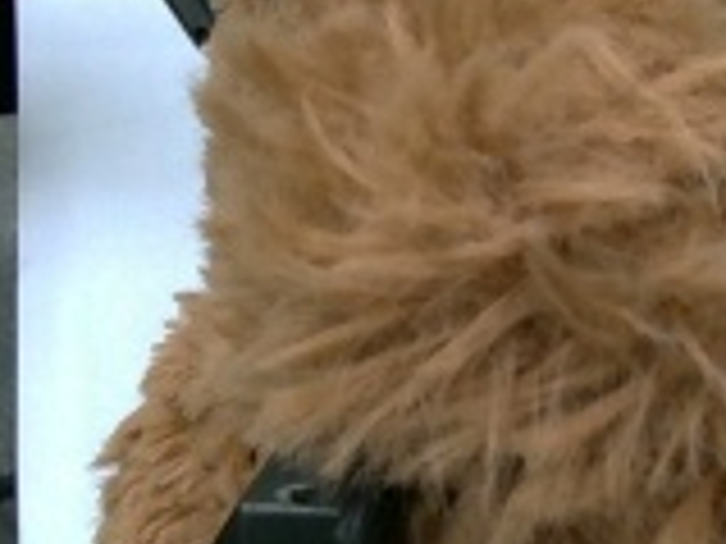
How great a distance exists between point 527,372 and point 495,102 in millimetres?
21

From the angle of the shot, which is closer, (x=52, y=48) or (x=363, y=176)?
(x=363, y=176)

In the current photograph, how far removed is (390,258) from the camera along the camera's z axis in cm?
7.3

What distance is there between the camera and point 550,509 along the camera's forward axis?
0.222 ft

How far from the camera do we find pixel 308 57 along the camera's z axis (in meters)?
0.09

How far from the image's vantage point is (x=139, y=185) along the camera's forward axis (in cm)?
41.7

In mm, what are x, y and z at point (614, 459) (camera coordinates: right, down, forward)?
(18, 13, 67)

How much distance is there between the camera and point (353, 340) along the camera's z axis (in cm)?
7.4

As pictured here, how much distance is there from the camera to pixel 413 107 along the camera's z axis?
3.08 inches

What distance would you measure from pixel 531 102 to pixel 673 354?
0.02 meters

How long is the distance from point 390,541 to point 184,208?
334 mm

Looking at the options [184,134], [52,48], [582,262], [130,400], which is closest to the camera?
[582,262]

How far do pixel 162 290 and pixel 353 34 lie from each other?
29.5 centimetres

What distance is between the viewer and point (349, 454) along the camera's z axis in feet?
0.24

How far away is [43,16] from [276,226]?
48.2cm

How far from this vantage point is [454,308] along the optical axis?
2.83 inches

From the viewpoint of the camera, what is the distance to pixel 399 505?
0.08 meters

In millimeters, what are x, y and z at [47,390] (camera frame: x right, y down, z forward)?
(-100, 39, 345)

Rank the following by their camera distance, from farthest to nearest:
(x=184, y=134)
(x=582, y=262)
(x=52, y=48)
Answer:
(x=52, y=48) > (x=184, y=134) > (x=582, y=262)

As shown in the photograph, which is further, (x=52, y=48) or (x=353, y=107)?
(x=52, y=48)

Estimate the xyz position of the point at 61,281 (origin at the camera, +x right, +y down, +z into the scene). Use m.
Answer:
(-0.105, 0.004, 0.383)

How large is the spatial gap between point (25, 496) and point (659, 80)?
0.28 meters
